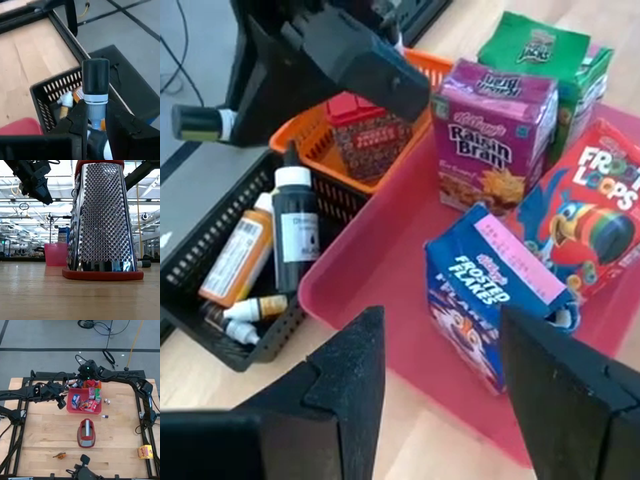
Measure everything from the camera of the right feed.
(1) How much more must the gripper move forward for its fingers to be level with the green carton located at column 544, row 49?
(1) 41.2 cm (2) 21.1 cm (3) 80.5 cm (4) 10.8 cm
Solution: (2) 21.1 cm
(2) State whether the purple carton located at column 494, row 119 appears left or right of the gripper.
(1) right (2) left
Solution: (1) right
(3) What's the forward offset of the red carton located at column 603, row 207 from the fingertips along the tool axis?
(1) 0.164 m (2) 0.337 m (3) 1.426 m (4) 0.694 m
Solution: (1) 0.164 m
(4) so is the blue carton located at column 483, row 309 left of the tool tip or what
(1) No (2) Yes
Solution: (1) No
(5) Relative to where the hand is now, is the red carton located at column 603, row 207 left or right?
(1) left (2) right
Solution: (2) right
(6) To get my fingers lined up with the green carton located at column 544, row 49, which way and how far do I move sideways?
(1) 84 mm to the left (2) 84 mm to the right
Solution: (2) 84 mm to the right
